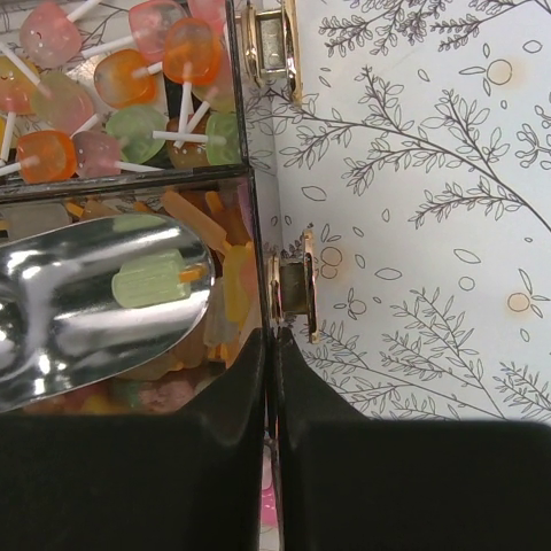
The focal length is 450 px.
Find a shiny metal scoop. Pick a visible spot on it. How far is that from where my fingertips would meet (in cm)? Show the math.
Where the fingertips would meet: at (271, 338), depth ≈ 14.9 cm
Shiny metal scoop: at (21, 321), depth ≈ 16.8 cm
Ahead = object depth - fingertip depth = 16.8 - 14.9 = 1.9 cm
Right of the fingertips ≈ -9.4 cm
Down from the fingertips ≈ -0.4 cm
Distance = √(ahead² + right² + down²) = √(1.9² + (-9.4)² + (-0.4)²) = 9.6 cm
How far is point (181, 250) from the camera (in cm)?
16.8
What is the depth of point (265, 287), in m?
0.14
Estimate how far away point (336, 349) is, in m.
0.20
